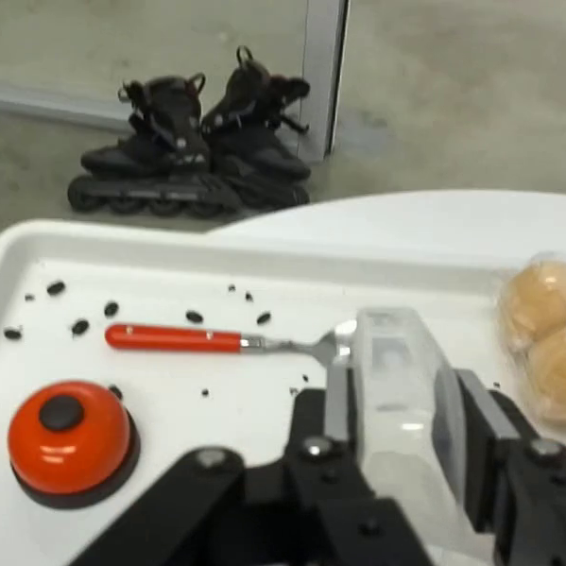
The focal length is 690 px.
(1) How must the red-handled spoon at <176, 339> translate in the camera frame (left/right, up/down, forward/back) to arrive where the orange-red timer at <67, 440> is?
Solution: 4.5cm left / 5.1cm down / 8.1cm back
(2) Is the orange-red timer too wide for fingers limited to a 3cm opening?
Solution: yes
